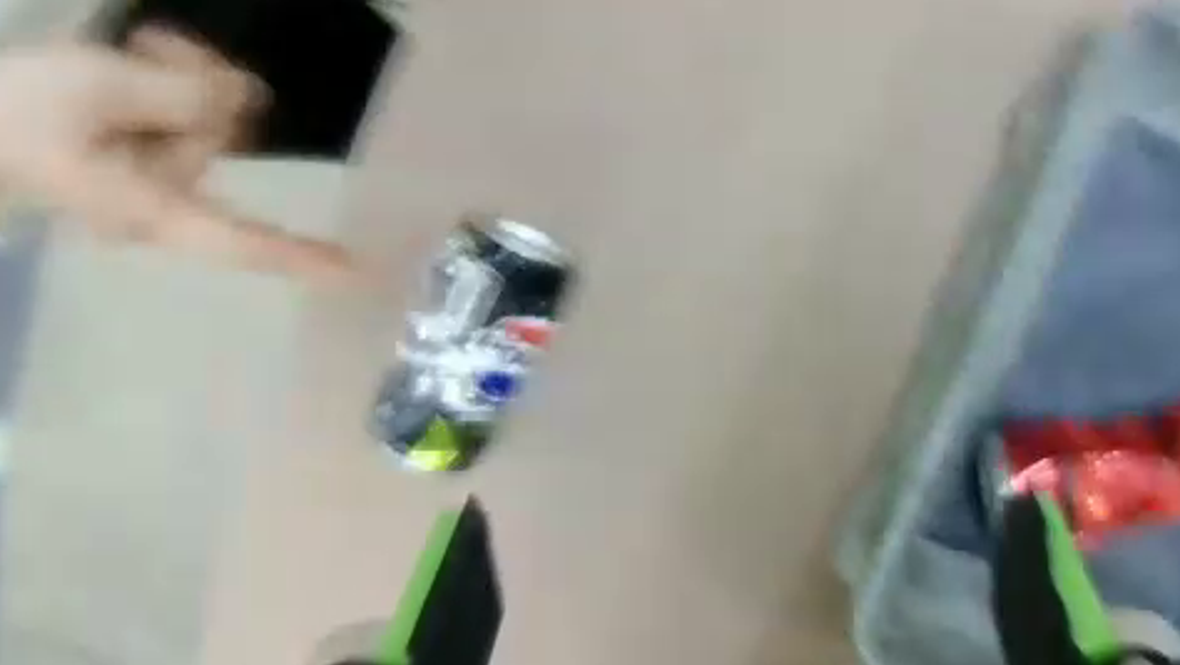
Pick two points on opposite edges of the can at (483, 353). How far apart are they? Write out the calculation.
True span: about 6.0 cm
Edges: (409, 315), (526, 376)
Apparent span = sqrt((526 - 409)^2 + (376 - 315)^2) = 132 px
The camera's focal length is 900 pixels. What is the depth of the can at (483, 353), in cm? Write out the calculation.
Distance from the camera = focal length * true span / apparent span = 900 * 6.0 / 132 = 40.9 cm
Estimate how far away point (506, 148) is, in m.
0.410
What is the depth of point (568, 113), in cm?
40.6
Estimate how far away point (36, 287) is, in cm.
146.9
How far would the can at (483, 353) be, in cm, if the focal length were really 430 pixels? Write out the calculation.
Distance from the camera = focal length * true span / apparent span = 430 * 6.0 / 132 = 19.5 cm
